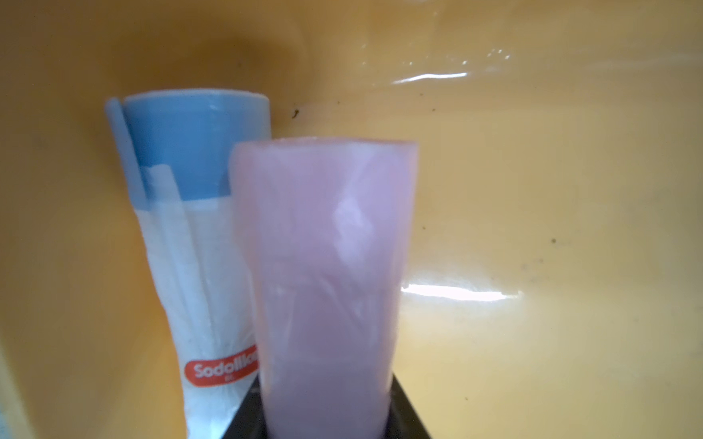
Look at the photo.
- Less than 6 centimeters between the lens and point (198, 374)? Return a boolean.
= False
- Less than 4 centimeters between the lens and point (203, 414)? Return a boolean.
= False
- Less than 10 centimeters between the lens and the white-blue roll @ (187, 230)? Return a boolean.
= True
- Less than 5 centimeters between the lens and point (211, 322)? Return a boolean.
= False
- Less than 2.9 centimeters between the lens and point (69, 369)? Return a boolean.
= False
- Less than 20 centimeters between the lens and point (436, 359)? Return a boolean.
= True
